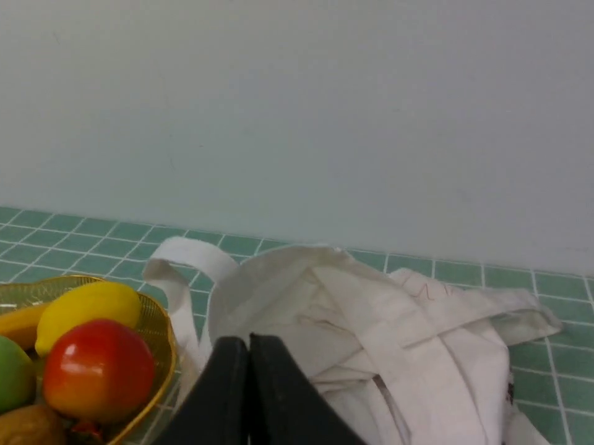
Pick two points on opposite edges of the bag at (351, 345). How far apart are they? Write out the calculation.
Physical size ≈ 26.6 cm
Endpoints: (168, 308), (508, 378)
Apparent size = sqrt((508 - 168)^2 + (378 - 308)^2) = 347 px
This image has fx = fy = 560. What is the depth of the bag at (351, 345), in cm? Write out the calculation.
Depth = focal length * physical size / apparent size = 560 * 26.6 / 347 = 42.9 cm
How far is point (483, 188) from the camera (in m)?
0.604
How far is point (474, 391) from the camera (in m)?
0.401
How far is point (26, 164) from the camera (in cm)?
75.2
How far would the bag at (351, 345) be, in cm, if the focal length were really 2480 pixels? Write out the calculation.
Depth = focal length * physical size / apparent size = 2480 * 26.6 / 347 = 190.1 cm
